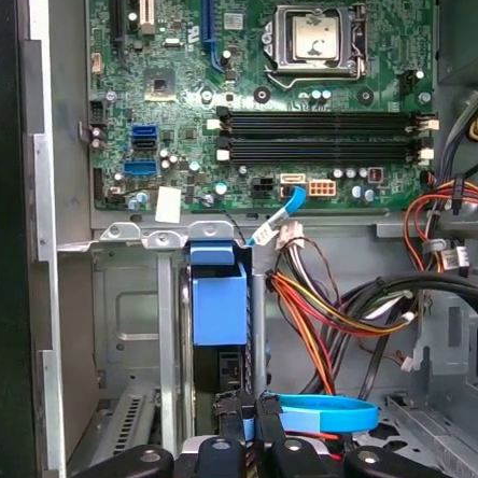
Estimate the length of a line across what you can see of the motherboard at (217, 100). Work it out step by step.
Physical size ~ 24.5 cm
Edge pixels: (89, 100), (432, 100)
Apparent size = 432 - 89 = 343 px
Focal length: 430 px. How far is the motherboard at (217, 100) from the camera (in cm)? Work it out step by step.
Distance = focal length * physical size / apparent size = 430 * 24.5 / 343 = 30.7 cm
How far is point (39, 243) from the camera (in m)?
0.150
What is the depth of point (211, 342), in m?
0.166
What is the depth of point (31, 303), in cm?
14.6
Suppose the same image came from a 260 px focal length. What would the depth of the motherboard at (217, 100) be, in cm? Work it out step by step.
Distance = focal length * physical size / apparent size = 260 * 24.5 / 343 = 18.6 cm
